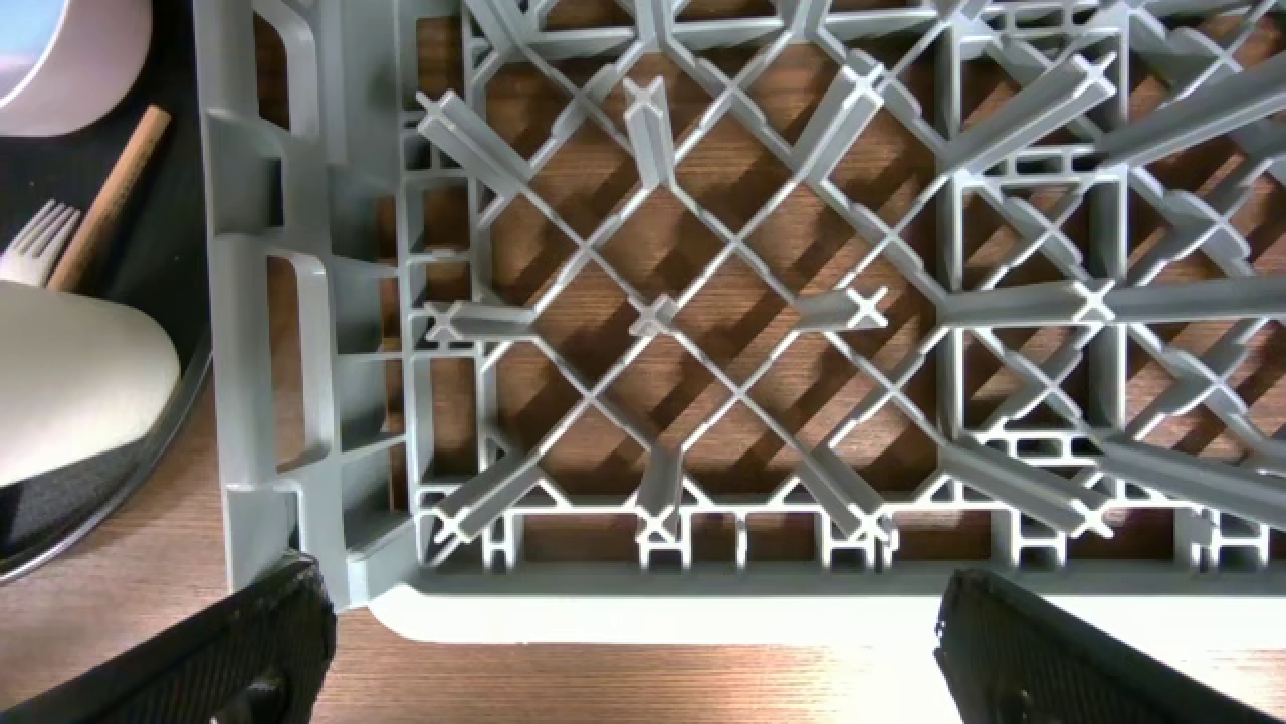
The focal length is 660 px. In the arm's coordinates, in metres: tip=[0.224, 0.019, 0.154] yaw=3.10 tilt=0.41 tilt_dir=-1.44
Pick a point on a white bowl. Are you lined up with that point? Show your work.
White bowl: at (73, 41)
Where the gripper would land: (662, 476)
Offset right in the image ~ -0.207 m
Offset up in the image ~ 0.143 m
Image right, in the arm's axes = (cos(yaw), sin(yaw)) = (cos(3.10), sin(3.10)) = (-0.999, 0.042)
Image up, in the arm's axes = (-sin(yaw), cos(yaw)) = (-0.042, -0.999)
Move = offset right * image right + offset up * image up = -0.207 * (-0.999, 0.042) + 0.143 * (-0.042, -0.999) = (0.201, -0.152) m
Target = tip + move = (0.224, 0.019) + (0.201, -0.152) = (0.425, -0.133) m
Length of the move = sqrt(0.201**2 + (-0.152)**2) = 0.252 m
Lined up (within 0.02 m)? 0.252 >= 0.02, so no
